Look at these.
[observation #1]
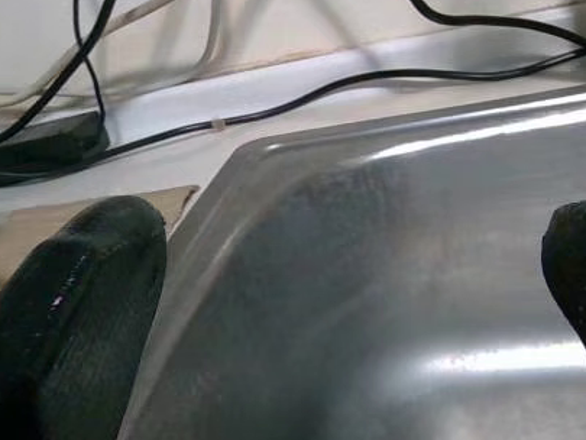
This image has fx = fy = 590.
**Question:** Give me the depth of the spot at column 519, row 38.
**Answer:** 39.2 centimetres

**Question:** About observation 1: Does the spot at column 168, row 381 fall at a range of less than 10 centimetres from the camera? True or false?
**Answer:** false

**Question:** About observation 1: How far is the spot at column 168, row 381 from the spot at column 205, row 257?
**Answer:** 7.3 centimetres

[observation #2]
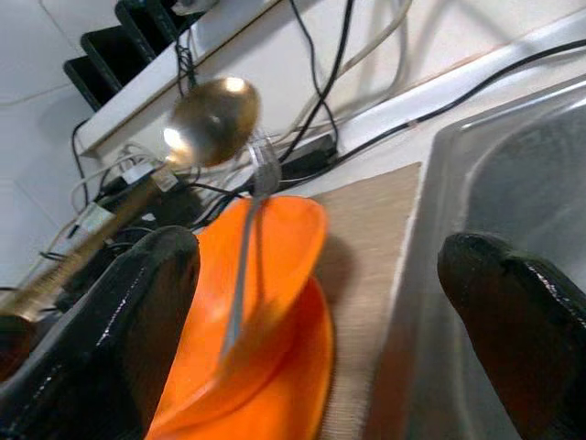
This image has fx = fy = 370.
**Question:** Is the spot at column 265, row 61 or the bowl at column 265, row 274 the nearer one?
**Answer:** the bowl at column 265, row 274

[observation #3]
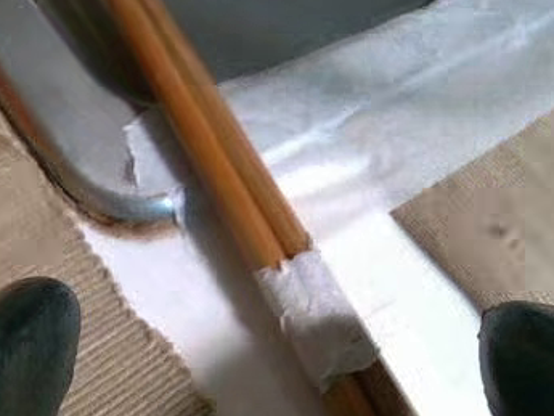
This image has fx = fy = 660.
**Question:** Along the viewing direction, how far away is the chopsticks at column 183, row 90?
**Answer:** 13.8 centimetres

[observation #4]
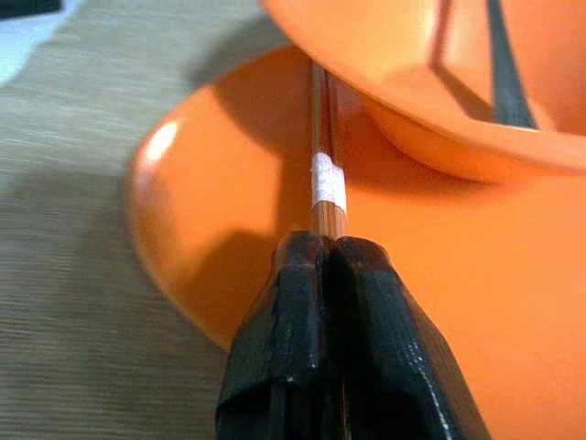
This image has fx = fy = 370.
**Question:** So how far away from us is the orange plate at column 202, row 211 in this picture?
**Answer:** 13.0 centimetres

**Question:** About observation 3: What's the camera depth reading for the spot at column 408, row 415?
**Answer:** 12.0 centimetres

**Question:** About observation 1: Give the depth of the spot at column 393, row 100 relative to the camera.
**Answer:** 41.2 centimetres

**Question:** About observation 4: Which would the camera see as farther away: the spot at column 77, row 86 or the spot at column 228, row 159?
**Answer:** the spot at column 77, row 86

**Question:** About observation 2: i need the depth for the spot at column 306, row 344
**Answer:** 19.7 centimetres

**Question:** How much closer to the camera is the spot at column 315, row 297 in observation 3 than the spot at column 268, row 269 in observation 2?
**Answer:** 12.1 centimetres

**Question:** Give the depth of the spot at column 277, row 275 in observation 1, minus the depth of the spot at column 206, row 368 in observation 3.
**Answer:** 20.5 centimetres

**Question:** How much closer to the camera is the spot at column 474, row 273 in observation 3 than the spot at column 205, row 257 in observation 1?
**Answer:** 13.8 centimetres

